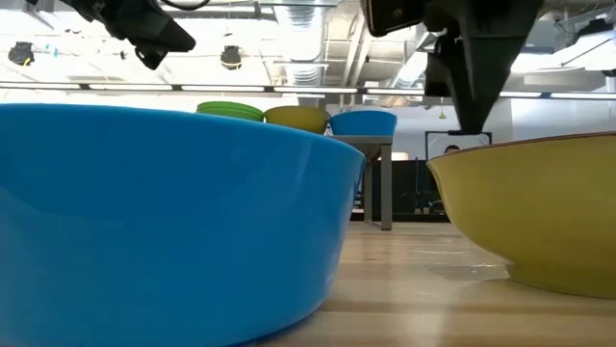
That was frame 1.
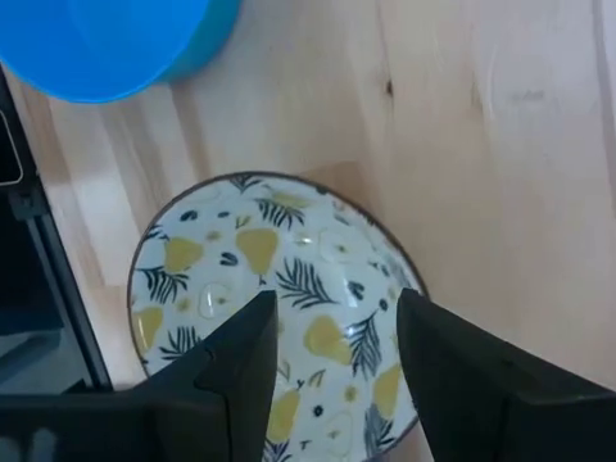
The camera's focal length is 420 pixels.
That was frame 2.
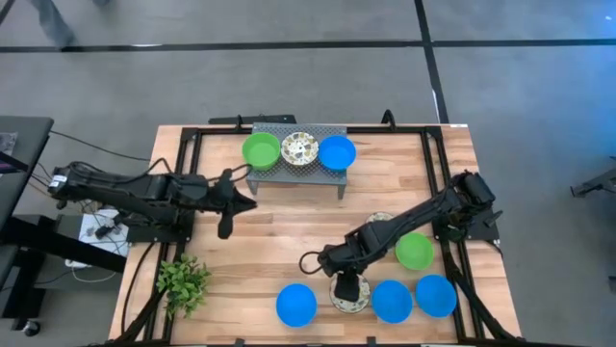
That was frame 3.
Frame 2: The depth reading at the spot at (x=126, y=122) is 21.0 centimeters.
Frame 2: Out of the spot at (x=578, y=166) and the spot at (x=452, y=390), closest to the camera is the spot at (x=452, y=390).
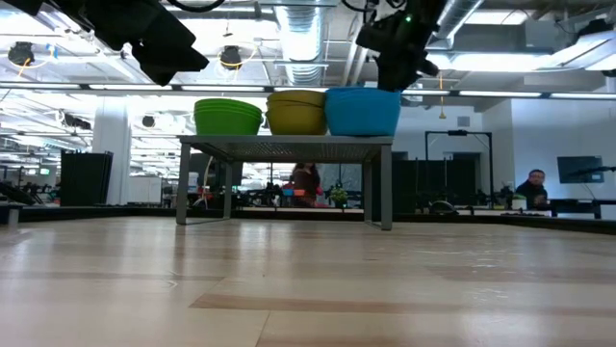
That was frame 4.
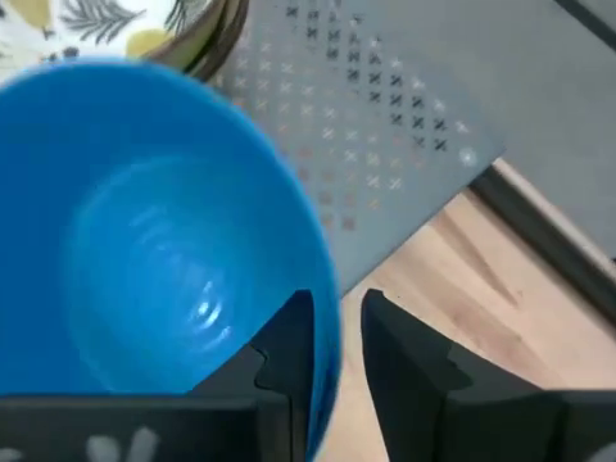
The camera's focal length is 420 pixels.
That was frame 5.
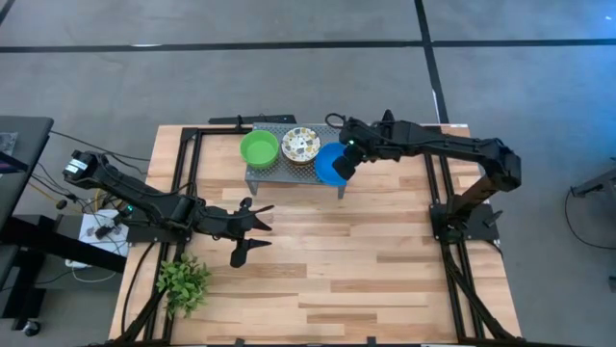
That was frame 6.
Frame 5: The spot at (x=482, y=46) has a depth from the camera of 140.9 centimeters.
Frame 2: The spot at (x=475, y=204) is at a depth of 17.8 centimeters.
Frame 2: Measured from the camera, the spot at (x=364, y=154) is 18.4 centimeters away.
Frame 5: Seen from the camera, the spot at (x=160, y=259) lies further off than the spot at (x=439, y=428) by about 8.5 centimeters.
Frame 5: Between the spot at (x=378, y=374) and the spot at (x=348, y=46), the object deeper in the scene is the spot at (x=348, y=46).
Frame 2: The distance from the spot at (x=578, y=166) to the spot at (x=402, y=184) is 6.7 centimeters.
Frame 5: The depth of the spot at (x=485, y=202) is 36.0 centimeters.
